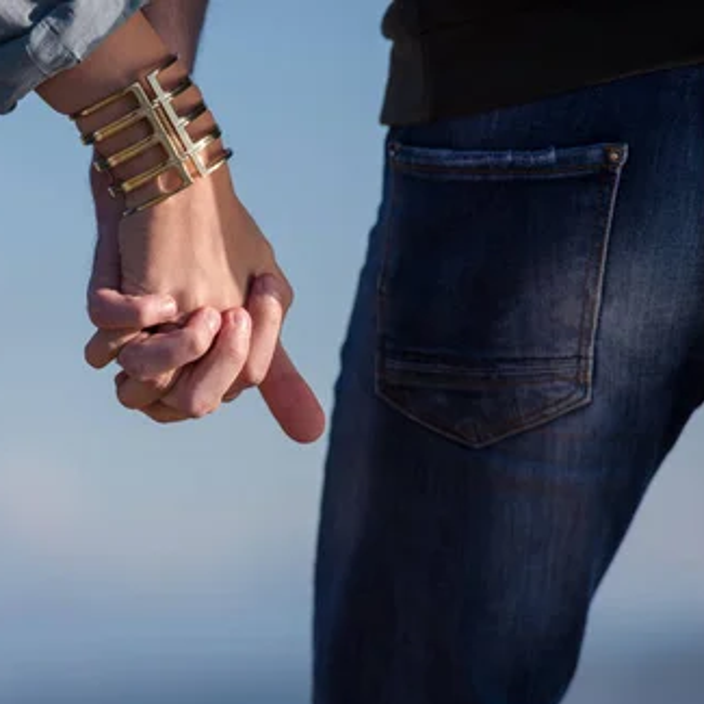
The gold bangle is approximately 0.06 m in width.
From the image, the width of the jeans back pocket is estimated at 0.12 m.
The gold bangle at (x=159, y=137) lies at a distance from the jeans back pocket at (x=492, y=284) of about 0.23 m.
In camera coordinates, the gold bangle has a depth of 1.33 m.
